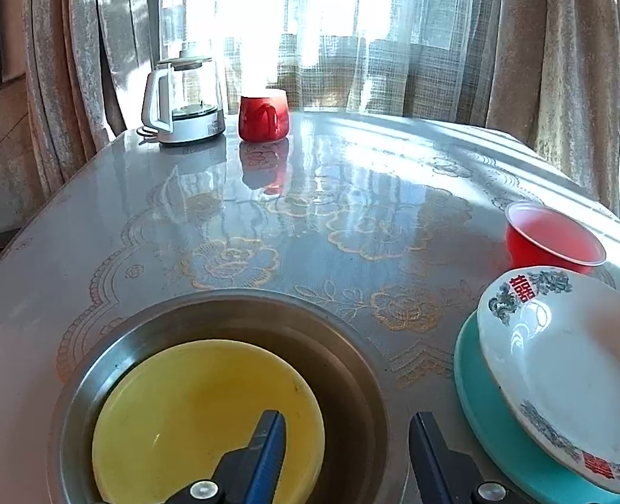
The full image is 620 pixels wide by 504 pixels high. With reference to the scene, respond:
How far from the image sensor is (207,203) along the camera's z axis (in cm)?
43.7

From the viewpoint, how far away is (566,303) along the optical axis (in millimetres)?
239

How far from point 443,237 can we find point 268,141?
0.38 metres

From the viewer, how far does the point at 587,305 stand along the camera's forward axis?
0.24 m

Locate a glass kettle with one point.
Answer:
(181, 103)

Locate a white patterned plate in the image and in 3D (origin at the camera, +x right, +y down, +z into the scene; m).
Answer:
[582, 378], at (0.192, 0.081, 0.195)

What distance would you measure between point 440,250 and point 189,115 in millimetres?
509

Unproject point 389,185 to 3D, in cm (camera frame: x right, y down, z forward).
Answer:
(10.6, -9.2, 48.7)

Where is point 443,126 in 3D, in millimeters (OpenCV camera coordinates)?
(310, -318, 819)

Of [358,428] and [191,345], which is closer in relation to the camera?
[358,428]

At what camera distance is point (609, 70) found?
2.246 ft

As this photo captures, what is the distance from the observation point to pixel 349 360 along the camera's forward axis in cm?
18.3

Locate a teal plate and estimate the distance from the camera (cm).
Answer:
[485,419], 18.3 cm

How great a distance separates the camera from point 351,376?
18.0 centimetres

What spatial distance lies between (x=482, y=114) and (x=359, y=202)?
84.1 centimetres

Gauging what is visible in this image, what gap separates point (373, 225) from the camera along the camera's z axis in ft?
1.29

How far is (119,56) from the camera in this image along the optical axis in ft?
2.79

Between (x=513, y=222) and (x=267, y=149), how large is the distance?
41.3 cm

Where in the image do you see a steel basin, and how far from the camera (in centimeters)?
(348,383), 17.9 centimeters

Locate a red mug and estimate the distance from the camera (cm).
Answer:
(261, 117), 59.3 cm

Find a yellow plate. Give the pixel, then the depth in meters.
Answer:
(187, 413), 0.188 meters

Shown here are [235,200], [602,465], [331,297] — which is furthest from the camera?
[235,200]

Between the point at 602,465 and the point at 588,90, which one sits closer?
the point at 602,465
